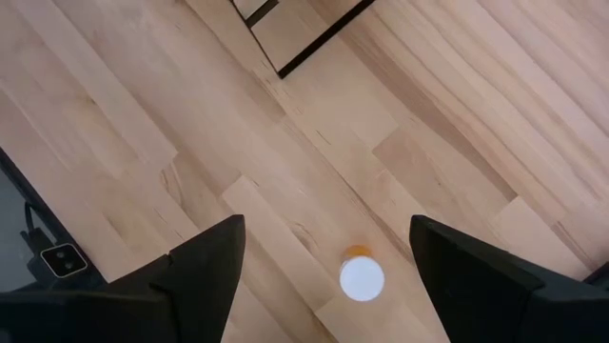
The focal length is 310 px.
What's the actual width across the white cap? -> 4.4 cm
